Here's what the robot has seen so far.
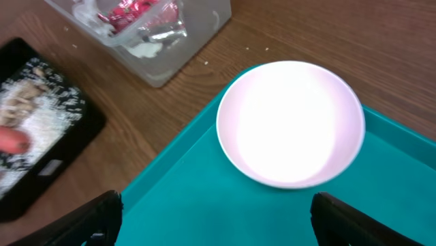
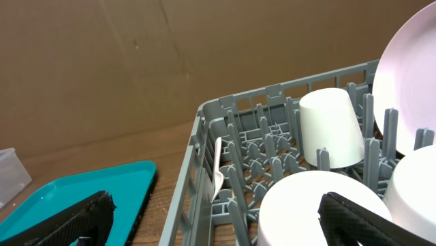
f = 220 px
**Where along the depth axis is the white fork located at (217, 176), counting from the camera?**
35.8 centimetres

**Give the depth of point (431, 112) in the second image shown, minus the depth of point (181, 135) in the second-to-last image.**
5.2 centimetres

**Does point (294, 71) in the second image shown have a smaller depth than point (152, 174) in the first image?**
No

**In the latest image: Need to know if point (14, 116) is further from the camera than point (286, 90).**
Yes

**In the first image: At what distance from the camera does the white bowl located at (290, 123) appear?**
22.0 centimetres

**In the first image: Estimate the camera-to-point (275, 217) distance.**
20.0 centimetres

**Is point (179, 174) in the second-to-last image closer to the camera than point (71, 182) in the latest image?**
Yes

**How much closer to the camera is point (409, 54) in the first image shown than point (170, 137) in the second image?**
36.2 centimetres

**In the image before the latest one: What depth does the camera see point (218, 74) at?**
29.1 centimetres

